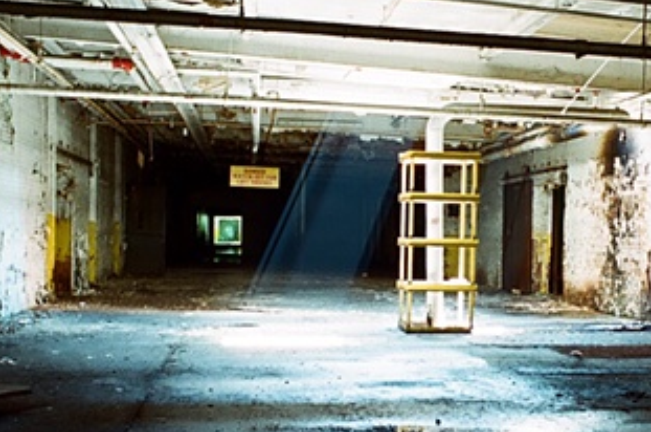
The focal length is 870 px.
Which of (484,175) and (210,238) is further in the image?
(210,238)

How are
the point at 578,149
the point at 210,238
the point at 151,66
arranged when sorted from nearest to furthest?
the point at 151,66, the point at 578,149, the point at 210,238

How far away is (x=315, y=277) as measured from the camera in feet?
75.3

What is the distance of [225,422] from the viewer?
5.24 metres

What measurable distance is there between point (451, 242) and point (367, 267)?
18012 millimetres

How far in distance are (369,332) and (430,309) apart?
37.4 inches

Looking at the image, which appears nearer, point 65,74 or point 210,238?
point 65,74

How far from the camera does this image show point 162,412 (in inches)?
220

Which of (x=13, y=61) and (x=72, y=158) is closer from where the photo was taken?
(x=13, y=61)

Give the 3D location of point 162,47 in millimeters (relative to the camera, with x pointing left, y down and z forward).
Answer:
(1628, -1698, 9502)

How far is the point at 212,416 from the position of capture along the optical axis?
5.43m

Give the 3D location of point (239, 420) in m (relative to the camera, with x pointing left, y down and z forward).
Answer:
(0.51, 1.23, 5.30)

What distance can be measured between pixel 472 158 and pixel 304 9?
2414 millimetres

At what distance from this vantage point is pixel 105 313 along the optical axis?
1251 cm

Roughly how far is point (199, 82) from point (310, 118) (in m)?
4.06

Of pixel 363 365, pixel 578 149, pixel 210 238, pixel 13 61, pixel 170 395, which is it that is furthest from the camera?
pixel 210 238

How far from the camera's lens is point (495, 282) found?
772 inches

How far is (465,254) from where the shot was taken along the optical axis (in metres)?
10.3

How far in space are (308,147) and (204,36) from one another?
1134 cm

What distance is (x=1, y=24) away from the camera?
31.6 feet

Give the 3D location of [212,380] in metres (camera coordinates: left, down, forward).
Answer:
(0.86, 1.27, 6.80)

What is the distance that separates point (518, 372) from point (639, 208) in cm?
627

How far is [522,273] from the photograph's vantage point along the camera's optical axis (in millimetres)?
18023
